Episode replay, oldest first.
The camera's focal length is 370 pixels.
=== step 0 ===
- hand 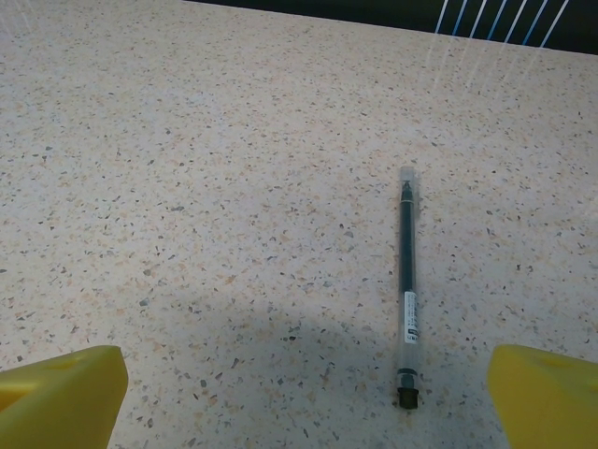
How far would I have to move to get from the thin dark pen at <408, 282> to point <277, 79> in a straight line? 208 mm.
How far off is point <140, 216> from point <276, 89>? 156 mm.
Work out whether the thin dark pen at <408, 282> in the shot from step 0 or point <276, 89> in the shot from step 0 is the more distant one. Point <276, 89> in the shot from step 0.
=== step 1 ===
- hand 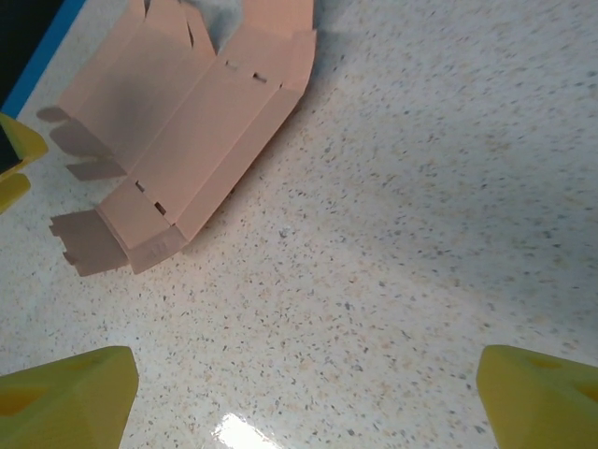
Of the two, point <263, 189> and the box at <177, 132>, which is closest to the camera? Point <263, 189>.
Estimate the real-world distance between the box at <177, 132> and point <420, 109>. 224 mm.
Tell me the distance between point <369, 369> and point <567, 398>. 169 mm.
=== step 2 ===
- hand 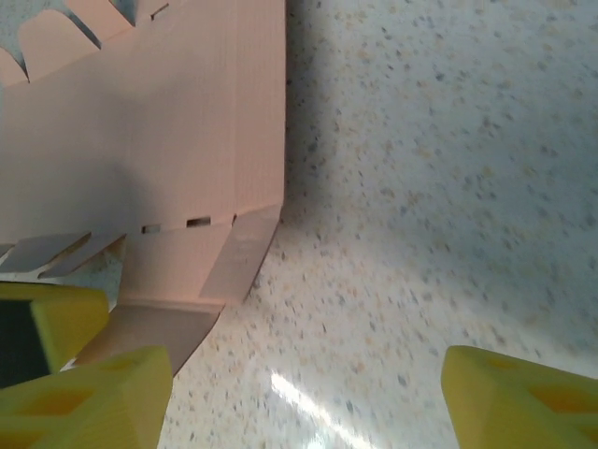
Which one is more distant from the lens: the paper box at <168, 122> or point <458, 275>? The paper box at <168, 122>.
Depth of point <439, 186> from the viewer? 146 mm.
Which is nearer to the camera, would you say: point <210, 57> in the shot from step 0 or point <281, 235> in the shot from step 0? Point <281, 235> in the shot from step 0.
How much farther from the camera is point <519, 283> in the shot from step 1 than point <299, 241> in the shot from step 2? 29 mm.
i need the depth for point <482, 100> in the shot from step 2 141 mm.
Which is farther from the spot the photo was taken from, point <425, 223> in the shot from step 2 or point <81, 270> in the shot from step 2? Point <81, 270> in the shot from step 2.
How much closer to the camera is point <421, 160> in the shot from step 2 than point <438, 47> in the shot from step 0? 205 mm.
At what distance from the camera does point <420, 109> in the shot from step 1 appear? 259 mm.
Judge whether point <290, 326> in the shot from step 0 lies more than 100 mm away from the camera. Yes.
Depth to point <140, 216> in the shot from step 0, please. 211 mm.
